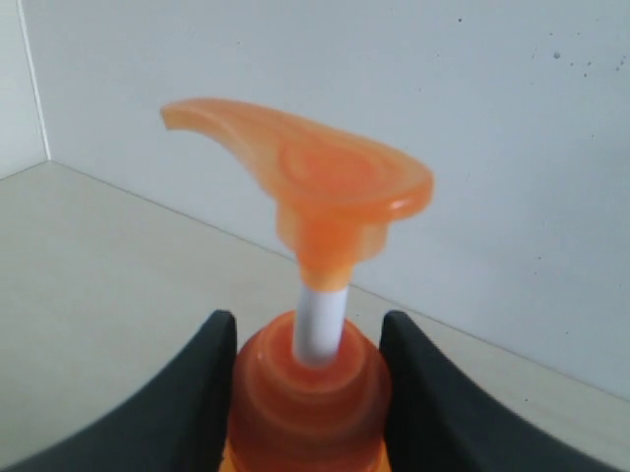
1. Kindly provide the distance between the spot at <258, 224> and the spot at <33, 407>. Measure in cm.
27.0
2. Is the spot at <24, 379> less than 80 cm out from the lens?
yes
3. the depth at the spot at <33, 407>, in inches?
15.4
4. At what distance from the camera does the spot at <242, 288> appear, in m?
0.531
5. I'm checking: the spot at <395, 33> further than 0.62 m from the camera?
no
